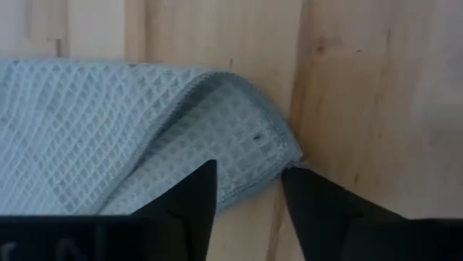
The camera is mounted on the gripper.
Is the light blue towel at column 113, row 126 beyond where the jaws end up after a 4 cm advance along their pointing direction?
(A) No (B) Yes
(A) No
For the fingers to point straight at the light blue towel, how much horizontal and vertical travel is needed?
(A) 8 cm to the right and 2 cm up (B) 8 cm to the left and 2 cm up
(B) 8 cm to the left and 2 cm up
